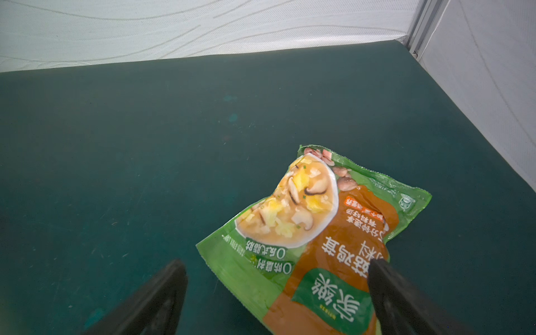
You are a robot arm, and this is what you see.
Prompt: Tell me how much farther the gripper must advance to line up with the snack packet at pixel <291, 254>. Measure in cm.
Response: Around 3.4 cm

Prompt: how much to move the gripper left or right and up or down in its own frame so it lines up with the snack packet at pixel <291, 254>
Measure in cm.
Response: Right: 1.1 cm; down: 3.1 cm

